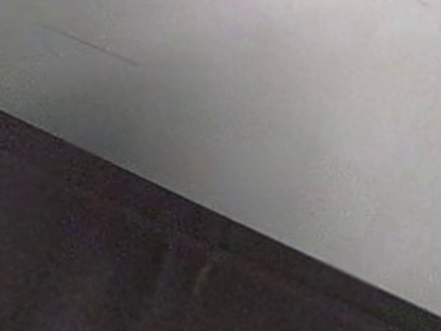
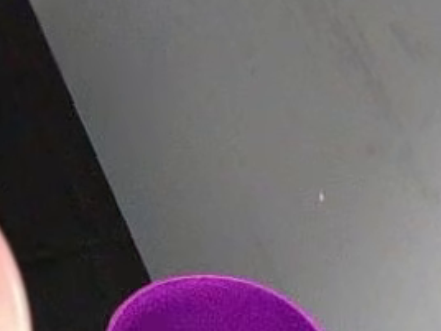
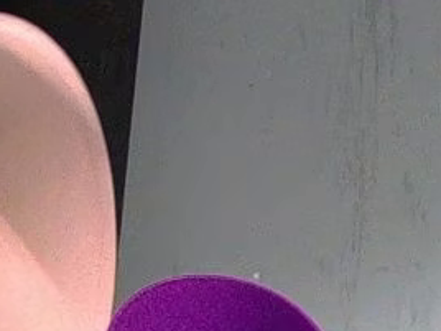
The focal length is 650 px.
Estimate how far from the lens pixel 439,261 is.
Its depth is about 0.674 meters.
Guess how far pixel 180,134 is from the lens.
Approximately 0.762 meters.
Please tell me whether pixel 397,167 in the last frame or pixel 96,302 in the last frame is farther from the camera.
Pixel 397,167 in the last frame is deeper.
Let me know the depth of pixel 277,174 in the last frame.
Somewhere near 0.727 meters.
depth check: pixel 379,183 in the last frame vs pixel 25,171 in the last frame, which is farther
pixel 379,183 in the last frame
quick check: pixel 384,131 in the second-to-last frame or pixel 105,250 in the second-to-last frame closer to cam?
pixel 105,250 in the second-to-last frame
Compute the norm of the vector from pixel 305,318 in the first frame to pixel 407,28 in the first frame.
Around 0.373 meters, point to point.
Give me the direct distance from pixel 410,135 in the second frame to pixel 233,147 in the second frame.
I'd say 0.196 meters.
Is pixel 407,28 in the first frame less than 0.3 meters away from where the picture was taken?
No.
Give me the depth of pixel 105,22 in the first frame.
Around 0.725 meters.
